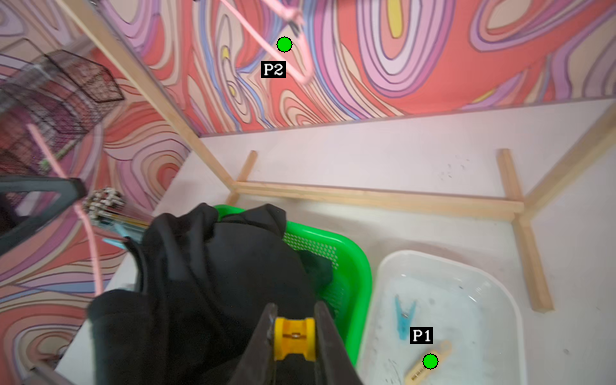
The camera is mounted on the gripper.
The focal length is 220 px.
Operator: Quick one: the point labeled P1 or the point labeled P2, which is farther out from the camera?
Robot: It would be the point labeled P2.
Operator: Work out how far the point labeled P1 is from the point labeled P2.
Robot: Looks like 0.662 m.
